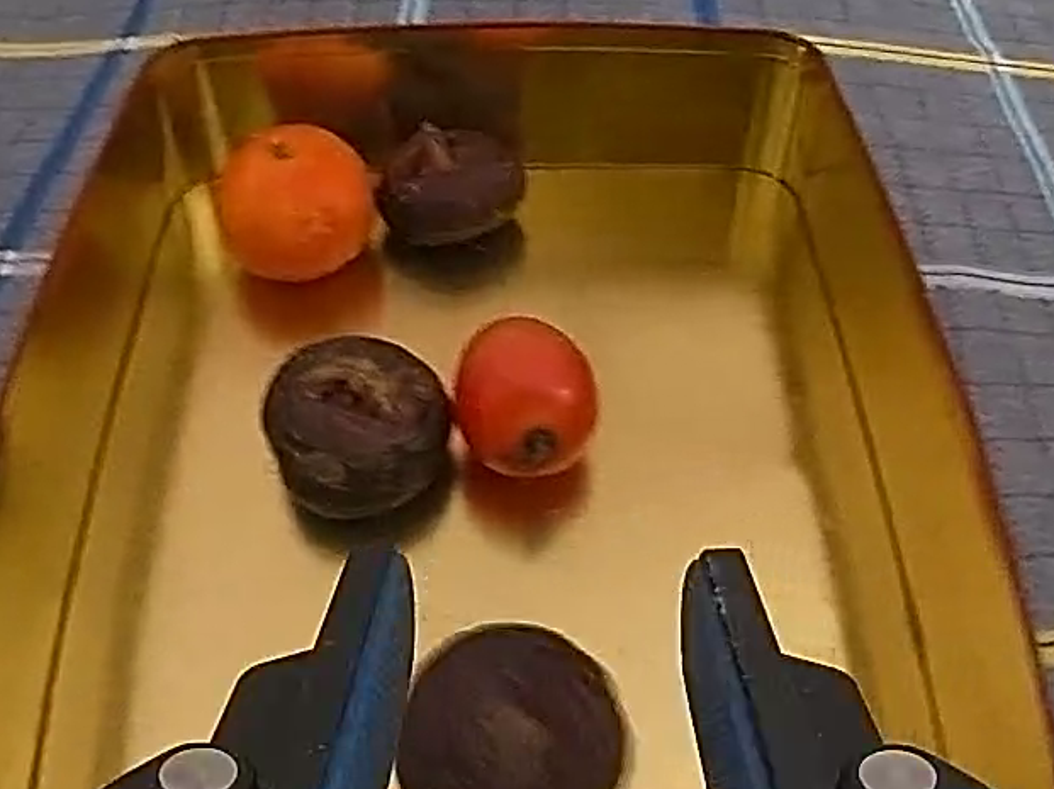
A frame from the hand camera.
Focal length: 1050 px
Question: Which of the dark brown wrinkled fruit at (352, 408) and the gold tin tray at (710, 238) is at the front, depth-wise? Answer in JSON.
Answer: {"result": "dark brown wrinkled fruit"}

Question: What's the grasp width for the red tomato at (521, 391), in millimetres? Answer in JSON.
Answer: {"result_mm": 29}

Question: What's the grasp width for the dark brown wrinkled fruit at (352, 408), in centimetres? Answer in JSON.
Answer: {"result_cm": 3.7}

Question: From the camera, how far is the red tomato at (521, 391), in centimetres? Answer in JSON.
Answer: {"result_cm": 20.8}

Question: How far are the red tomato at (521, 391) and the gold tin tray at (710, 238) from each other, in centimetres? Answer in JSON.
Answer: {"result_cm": 9.4}

